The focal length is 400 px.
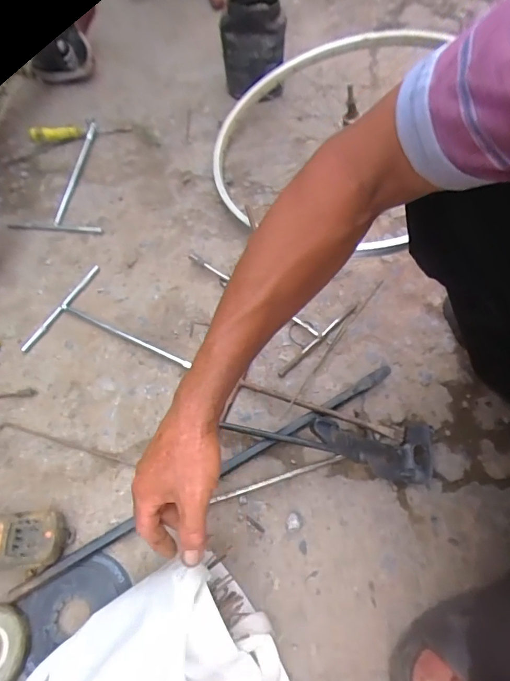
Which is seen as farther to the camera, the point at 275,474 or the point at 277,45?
the point at 277,45

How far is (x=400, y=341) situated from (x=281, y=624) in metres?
0.420

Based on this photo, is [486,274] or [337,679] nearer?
[486,274]

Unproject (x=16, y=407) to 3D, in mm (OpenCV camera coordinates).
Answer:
(-347, 97, 587)

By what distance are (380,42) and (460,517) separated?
92.5 cm

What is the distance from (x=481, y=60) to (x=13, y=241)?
2.536ft

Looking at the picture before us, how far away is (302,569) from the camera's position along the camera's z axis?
488 mm

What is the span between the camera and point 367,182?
296 millimetres

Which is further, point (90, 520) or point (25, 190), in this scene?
point (25, 190)

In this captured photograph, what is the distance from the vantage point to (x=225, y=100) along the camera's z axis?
38.87 inches

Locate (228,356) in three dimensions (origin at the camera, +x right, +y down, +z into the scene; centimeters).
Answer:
(-2.2, 1.3, 33.3)

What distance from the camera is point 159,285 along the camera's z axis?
2.283 feet

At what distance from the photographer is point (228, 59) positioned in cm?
94.0

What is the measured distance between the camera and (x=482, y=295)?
0.408 meters

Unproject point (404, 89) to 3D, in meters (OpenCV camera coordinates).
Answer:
(0.095, -0.160, 0.256)

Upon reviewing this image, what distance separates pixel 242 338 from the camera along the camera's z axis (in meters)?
0.334

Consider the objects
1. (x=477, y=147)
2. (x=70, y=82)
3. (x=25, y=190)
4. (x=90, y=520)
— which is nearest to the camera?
(x=477, y=147)

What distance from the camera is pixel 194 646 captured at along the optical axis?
37.3 cm

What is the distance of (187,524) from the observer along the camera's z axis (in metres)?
0.332

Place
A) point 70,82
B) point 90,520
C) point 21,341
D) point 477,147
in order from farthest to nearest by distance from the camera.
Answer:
point 70,82
point 21,341
point 90,520
point 477,147

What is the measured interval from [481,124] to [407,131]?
0.140 feet

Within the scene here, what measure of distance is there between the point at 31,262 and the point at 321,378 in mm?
549

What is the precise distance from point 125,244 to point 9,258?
0.671 ft
